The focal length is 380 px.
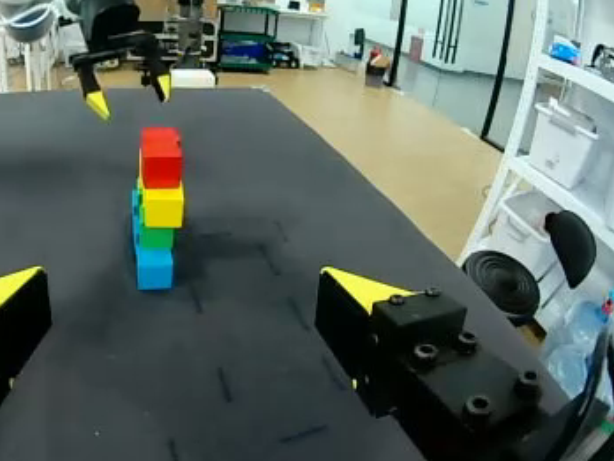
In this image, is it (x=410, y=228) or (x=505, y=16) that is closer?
(x=410, y=228)

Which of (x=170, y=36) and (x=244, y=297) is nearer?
(x=244, y=297)

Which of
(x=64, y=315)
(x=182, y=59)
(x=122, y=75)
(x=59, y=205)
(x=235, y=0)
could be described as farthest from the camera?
(x=235, y=0)

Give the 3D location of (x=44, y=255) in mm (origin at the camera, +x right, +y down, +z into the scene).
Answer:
(-246, 36, 297)

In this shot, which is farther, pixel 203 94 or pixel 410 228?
pixel 203 94

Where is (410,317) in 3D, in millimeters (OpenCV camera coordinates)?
(23, 19, 77)

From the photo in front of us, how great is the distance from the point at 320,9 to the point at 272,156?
4727mm

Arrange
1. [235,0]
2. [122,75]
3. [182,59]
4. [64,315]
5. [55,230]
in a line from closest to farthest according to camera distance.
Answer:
[64,315]
[55,230]
[182,59]
[122,75]
[235,0]

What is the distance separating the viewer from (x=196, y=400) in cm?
24.1

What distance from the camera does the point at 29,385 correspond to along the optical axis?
197 mm

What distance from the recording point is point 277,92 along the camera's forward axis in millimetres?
3385

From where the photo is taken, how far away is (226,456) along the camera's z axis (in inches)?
8.37

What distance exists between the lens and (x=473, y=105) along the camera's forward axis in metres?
3.482

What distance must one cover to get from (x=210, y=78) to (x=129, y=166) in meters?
2.239

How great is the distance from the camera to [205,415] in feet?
0.765

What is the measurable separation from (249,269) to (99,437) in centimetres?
21.2

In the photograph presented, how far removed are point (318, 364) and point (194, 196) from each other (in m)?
0.262

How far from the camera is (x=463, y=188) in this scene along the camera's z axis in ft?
8.010

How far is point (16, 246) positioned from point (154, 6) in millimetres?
3783

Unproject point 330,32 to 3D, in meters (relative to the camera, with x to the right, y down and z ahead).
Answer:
(0.456, -2.675, 4.684)

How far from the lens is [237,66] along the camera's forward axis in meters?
3.852

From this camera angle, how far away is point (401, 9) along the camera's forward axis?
3970 mm

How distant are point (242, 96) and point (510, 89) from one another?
3261 mm
